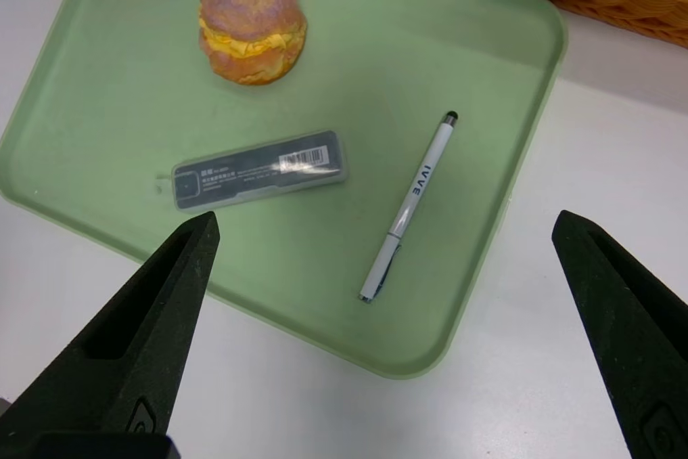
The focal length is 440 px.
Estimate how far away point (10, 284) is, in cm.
34.9
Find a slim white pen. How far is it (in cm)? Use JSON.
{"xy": [389, 249], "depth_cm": 29.0}
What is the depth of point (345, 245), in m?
0.302
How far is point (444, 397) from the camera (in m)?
0.280
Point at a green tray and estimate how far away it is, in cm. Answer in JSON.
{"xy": [128, 110], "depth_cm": 34.6}
